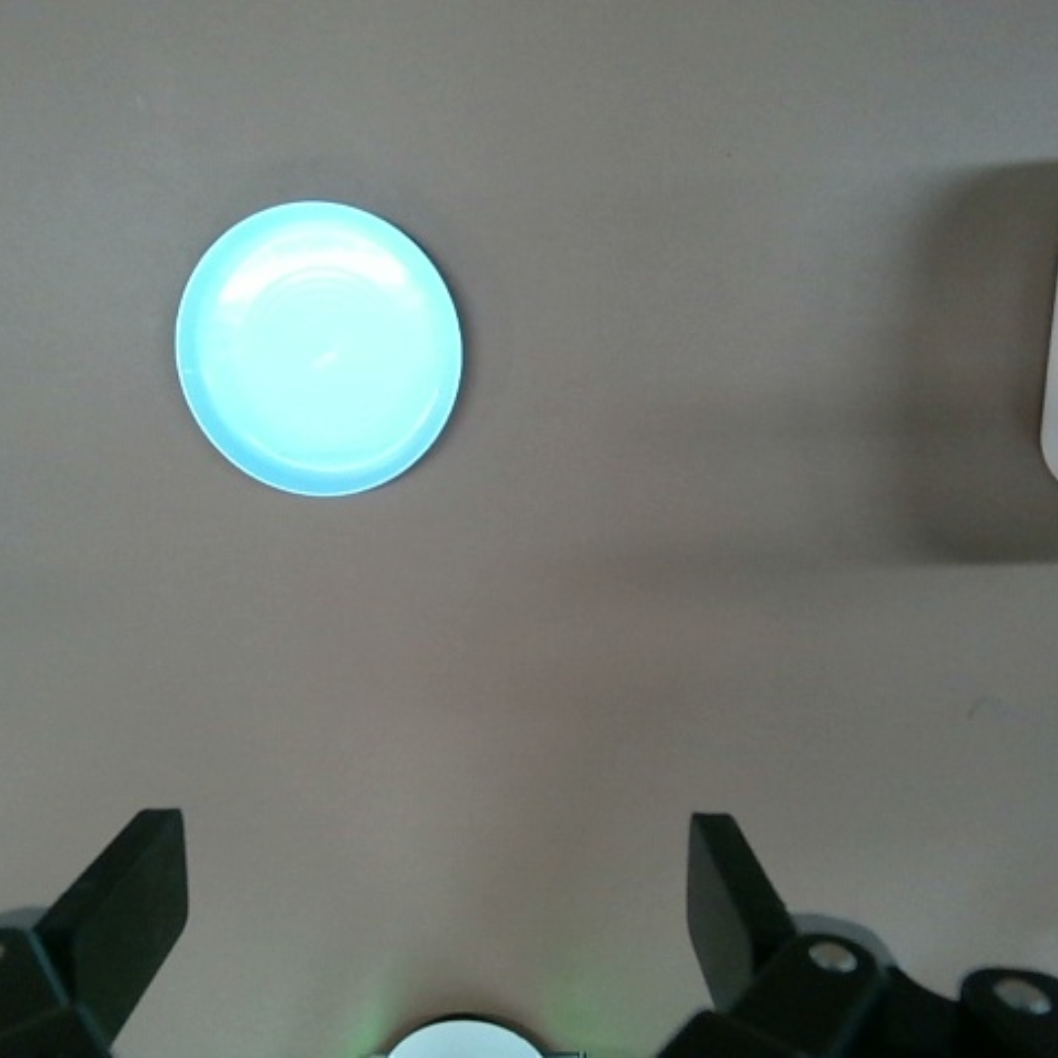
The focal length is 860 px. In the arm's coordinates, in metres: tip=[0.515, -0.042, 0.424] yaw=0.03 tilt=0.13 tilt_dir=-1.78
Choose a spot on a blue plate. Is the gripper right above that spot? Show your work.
Blue plate: at (318, 342)
Spot straight below the gripper: (493, 497)
Gap right in the image: about -0.111 m
Gap up in the image: about 0.105 m
Image right, in the arm's axes = (cos(yaw), sin(yaw)) = (cos(0.03), sin(0.03)) = (1.000, 0.030)
Image up, in the arm's axes = (-sin(yaw), cos(yaw)) = (-0.030, 1.000)
Move = gap right * image right + gap up * image up = -0.111 * (1.000, 0.030) + 0.105 * (-0.030, 1.000) = (-0.114, 0.102) m
Goal = tip + move = (0.515, -0.042) + (-0.114, 0.102) = (0.401, 0.060) m
Distance to move = sqrt((-0.114)^2 + 0.102^2) = 0.153 m
Lined up (within 0.02 m)? 0.153 >= 0.02, so no
